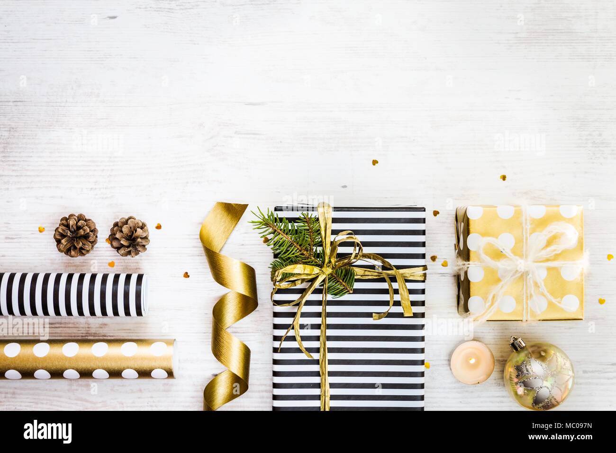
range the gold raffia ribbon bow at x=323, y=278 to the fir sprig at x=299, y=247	0.033m
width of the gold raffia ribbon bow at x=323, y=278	0.110m
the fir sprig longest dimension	0.105m
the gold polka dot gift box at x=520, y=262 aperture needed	0.108m
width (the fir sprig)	0.063m
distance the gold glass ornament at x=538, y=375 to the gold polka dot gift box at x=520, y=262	0.096m
